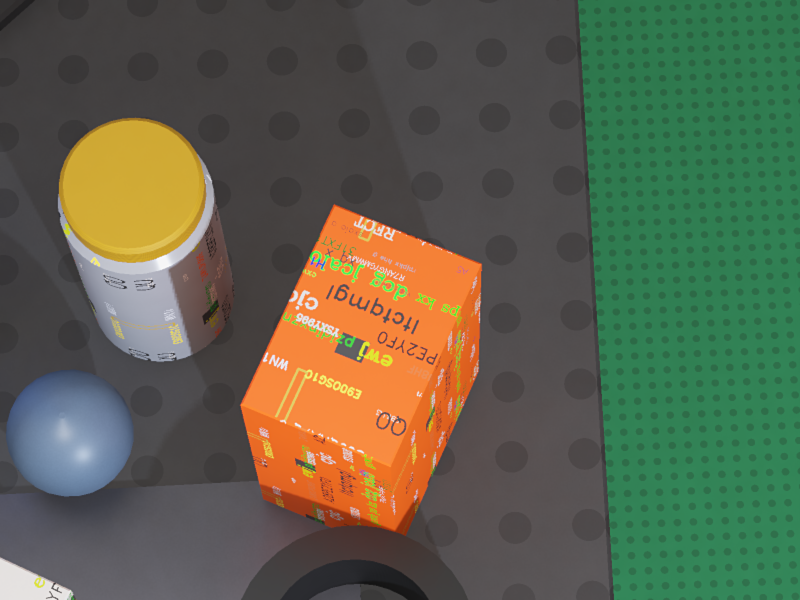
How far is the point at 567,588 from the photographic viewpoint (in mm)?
1335

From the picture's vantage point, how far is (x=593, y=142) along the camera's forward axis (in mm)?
2299

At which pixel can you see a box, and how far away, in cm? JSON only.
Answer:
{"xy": [364, 375], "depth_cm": 120.4}

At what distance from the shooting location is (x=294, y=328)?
1.210 m

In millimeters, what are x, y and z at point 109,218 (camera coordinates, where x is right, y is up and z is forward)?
(-121, 34, 1234)

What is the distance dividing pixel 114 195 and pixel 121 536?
18.4 centimetres

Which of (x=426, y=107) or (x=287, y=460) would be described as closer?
(x=287, y=460)

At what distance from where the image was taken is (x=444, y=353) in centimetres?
121.7

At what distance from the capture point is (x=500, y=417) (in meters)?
1.361

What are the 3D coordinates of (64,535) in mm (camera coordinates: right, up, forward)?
(-152, -106, 1344)

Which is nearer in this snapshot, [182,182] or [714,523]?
[182,182]

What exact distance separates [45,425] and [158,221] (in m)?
0.125

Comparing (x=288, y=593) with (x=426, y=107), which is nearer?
(x=288, y=593)

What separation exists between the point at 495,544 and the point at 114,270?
0.225 metres

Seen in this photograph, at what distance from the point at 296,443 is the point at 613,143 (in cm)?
111.1

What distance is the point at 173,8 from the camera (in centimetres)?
142.7

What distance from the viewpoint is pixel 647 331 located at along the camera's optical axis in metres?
2.250

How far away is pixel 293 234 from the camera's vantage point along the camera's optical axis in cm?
139.0
